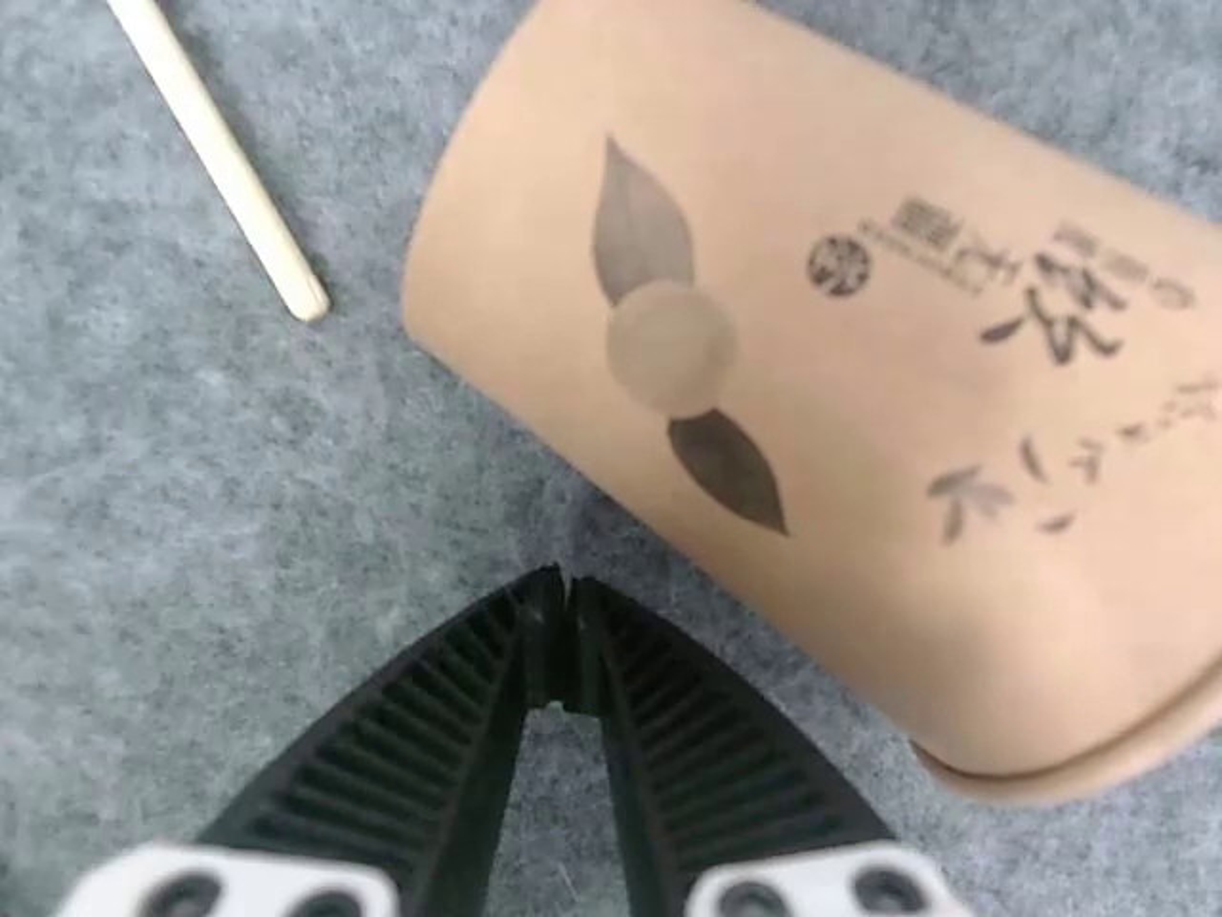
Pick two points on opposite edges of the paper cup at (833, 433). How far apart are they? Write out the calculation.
Physical span ≈ 5.7 cm
Opposite edges: (751, 606), (984, 117)
Span in pixels = √((984 − 751)² + (606 − 117)²) = 542 px
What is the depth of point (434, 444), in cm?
13.2
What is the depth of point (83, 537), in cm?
12.4
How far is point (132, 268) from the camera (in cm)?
12.7
